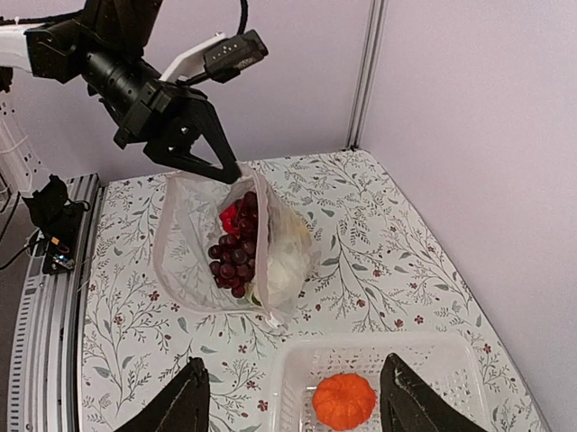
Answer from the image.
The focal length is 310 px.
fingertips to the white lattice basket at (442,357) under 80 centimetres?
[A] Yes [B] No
A
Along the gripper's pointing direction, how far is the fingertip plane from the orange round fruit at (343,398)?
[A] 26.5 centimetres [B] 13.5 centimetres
B
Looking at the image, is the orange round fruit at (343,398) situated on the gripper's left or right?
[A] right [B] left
A
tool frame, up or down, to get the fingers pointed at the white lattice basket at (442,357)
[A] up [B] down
B
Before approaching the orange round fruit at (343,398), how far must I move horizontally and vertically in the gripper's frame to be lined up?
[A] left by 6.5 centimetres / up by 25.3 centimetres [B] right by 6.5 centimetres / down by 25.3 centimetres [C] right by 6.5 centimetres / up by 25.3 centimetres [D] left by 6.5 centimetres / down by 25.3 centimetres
B
